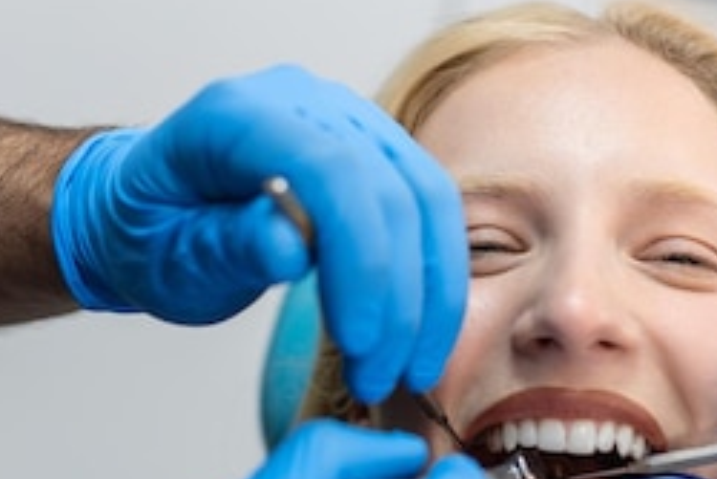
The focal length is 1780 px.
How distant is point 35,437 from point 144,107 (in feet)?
1.72

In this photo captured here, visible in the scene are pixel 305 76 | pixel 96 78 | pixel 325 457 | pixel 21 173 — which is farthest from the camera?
pixel 96 78

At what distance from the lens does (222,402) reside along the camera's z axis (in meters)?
2.35

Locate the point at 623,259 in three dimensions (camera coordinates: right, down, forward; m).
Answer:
(0.18, 0.01, 1.19)

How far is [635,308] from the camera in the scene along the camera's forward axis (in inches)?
45.7

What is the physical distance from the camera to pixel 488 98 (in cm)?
127

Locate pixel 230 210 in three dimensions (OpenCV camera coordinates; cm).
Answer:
(-8, -2, 109)

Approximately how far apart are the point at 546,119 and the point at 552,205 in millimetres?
67

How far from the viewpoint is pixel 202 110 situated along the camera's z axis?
3.59ft

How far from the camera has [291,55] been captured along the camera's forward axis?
212 cm

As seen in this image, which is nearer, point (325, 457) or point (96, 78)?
point (325, 457)

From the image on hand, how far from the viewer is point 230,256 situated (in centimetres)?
108

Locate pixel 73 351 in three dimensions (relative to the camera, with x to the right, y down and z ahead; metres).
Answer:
(-0.37, 0.14, 2.33)

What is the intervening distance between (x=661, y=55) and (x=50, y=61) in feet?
3.33

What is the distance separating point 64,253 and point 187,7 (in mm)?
883

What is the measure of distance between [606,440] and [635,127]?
9.0 inches

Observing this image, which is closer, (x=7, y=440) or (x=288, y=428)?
(x=288, y=428)

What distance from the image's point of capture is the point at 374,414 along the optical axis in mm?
1264

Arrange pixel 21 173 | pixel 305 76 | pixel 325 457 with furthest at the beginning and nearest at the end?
pixel 21 173 → pixel 305 76 → pixel 325 457

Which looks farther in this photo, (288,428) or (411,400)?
(288,428)

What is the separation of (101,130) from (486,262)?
13.2 inches

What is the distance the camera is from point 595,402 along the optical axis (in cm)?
114

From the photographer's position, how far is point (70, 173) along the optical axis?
4.17 ft
